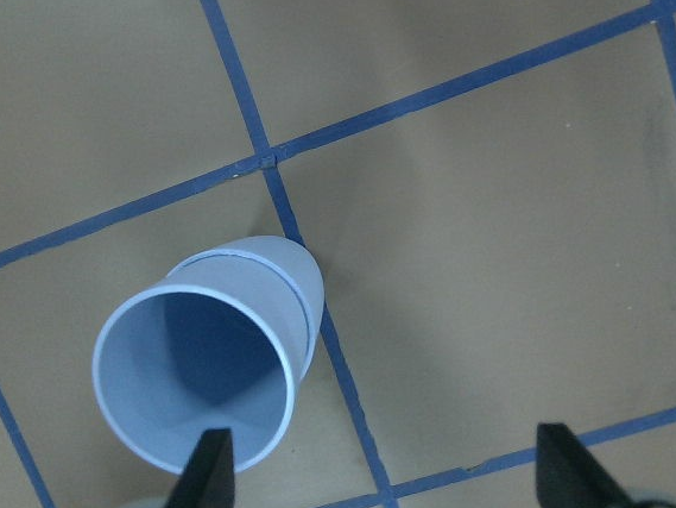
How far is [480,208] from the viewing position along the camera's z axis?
334 millimetres

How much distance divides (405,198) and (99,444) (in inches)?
10.80

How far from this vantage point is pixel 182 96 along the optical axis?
13.32 inches

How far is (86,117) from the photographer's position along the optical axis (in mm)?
347

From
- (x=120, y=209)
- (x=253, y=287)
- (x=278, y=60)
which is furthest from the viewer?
(x=120, y=209)

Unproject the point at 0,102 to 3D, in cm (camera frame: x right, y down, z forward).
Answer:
(-21.5, -9.6, 35.0)

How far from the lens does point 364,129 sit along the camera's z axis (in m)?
0.332

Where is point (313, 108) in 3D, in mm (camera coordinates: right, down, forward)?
(-15, -88, 332)

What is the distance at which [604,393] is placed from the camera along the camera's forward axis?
34.9cm

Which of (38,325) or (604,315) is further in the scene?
(38,325)

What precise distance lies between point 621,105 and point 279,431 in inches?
10.30

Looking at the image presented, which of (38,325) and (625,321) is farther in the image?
(38,325)

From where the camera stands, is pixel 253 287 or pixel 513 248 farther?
pixel 513 248

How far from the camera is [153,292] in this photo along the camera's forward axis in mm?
212

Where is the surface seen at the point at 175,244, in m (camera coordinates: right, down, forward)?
(-0.105, -0.006, 0.358)

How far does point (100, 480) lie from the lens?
15.66 inches

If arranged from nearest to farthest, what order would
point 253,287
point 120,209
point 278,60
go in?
point 253,287
point 278,60
point 120,209

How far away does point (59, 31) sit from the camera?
33.8cm

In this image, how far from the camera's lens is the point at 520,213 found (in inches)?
13.09

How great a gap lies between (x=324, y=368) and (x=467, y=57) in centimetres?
21.2

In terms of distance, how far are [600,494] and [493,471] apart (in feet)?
0.905

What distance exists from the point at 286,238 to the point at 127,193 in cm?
10.7

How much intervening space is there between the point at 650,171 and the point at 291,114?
21.4cm
